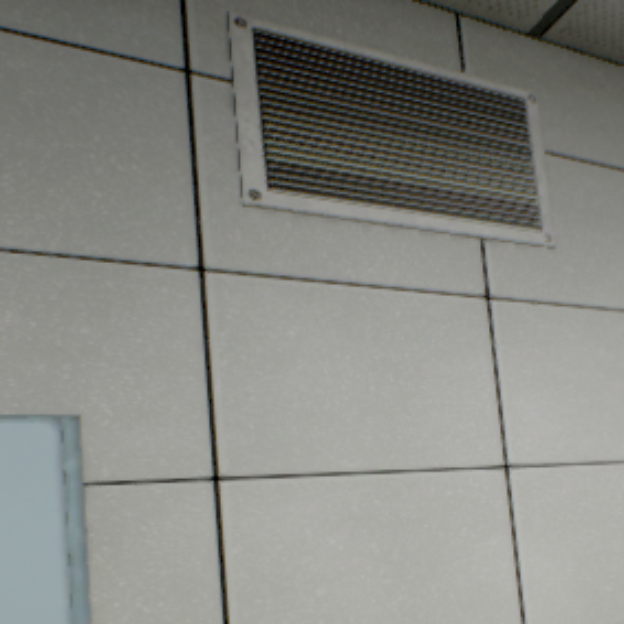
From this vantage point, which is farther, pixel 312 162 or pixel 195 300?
pixel 312 162

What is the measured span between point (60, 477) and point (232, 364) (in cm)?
52

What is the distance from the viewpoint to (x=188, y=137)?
6.00 ft

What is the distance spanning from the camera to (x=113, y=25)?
6.06ft

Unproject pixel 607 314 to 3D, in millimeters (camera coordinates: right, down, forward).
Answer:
(935, 12, 2198)

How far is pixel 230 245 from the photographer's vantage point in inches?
69.9

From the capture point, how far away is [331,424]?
172 centimetres

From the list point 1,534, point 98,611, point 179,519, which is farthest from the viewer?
point 179,519

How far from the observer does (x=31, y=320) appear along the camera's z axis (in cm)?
155

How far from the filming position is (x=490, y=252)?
2.09m

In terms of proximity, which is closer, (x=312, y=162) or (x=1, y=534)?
(x=1, y=534)

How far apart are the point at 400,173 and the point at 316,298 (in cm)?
46

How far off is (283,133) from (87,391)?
2.68 ft

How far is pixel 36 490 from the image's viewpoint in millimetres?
1231

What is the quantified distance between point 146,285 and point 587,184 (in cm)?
146

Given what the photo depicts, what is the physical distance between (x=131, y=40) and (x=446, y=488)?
4.27 feet

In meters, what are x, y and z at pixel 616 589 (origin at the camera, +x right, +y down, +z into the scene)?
(0.90, 0.81, 1.88)

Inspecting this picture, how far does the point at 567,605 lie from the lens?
180cm

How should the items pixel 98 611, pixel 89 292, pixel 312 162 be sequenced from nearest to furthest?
pixel 98 611 < pixel 89 292 < pixel 312 162

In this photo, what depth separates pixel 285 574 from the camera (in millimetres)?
1550

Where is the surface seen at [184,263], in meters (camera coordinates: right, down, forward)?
(-0.28, -0.09, 1.72)

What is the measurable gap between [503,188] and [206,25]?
898mm

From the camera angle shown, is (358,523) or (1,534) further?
(358,523)
